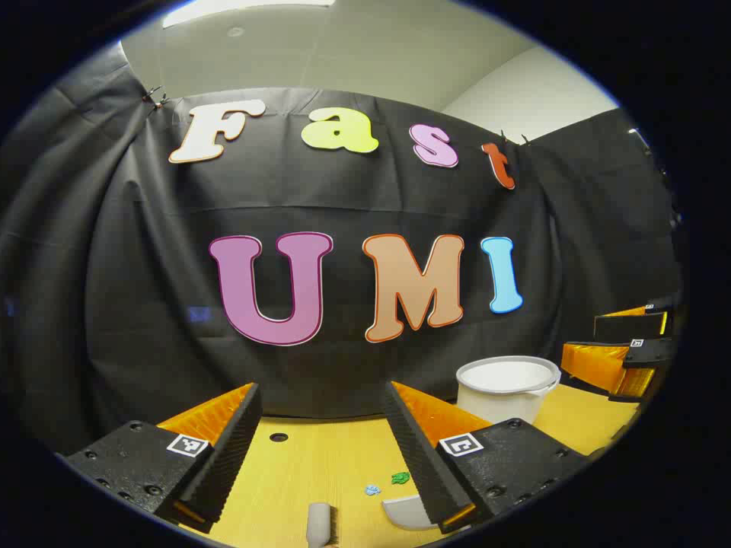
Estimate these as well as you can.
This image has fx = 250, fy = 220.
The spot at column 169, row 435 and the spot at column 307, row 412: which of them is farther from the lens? The spot at column 307, row 412 sits farther back.
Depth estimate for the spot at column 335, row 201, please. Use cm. Roughly 56.0 centimetres.
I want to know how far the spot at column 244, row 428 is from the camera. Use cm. It's roughly 8.6 centimetres from the lens.
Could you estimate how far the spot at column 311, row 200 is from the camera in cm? Close to 54.6 centimetres.
